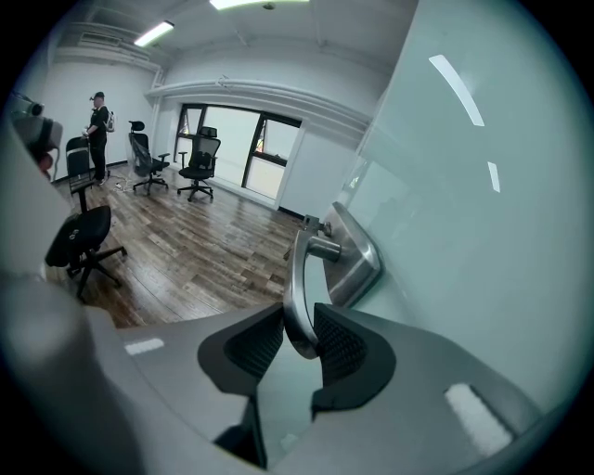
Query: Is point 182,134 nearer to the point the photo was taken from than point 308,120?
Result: no
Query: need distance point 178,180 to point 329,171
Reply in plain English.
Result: ~2.76 m
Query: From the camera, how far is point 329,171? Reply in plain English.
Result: 2.11 m, roughly.
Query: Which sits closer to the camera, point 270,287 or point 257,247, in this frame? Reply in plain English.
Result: Should be point 270,287.
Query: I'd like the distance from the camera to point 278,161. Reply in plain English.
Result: That's 2.34 m.
